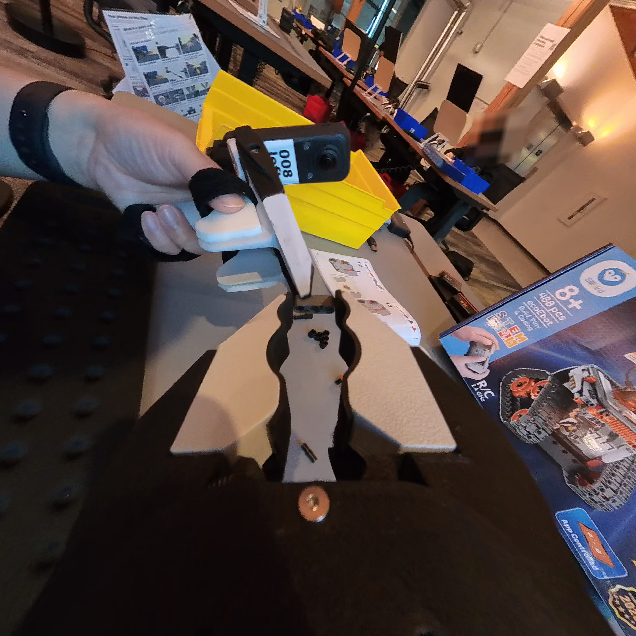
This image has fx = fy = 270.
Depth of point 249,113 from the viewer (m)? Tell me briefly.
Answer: Somewhere near 0.45 meters.
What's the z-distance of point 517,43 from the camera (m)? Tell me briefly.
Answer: 4.50 meters or so.
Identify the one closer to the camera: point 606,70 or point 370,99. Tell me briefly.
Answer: The closer one is point 370,99.
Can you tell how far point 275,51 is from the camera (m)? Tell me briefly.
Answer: Close to 1.17 meters.
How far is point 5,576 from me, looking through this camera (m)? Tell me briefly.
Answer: 0.11 meters or so.
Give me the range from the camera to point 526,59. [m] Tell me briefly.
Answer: It's roughly 2.55 meters from the lens.
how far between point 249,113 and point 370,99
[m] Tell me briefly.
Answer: About 3.31 meters, straight-line.
